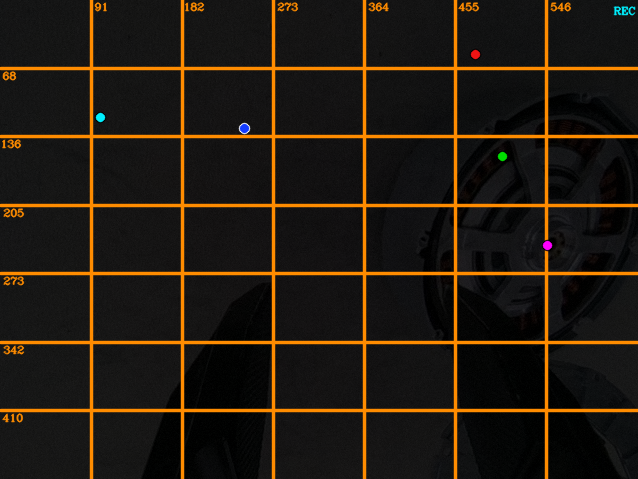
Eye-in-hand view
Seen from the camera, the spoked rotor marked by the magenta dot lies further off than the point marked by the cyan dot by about 0.038 meters.
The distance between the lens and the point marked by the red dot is 0.143 meters.
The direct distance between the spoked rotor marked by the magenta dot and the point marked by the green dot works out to 0.040 meters.
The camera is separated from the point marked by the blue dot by 0.125 meters.
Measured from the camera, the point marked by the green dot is 0.133 meters away.
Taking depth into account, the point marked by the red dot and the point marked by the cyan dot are 0.123 meters apart.
